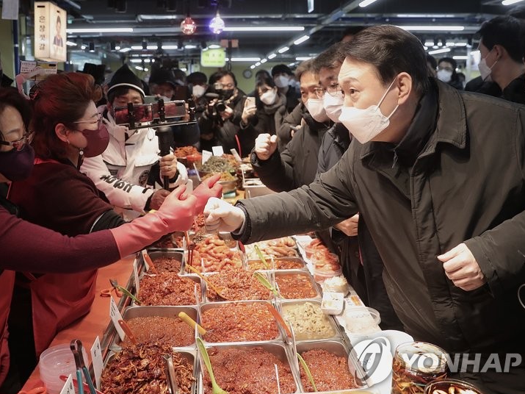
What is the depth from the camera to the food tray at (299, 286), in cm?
315.2
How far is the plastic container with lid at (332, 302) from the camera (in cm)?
246.9
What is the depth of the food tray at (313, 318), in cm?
247.7
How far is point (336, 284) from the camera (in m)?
2.797
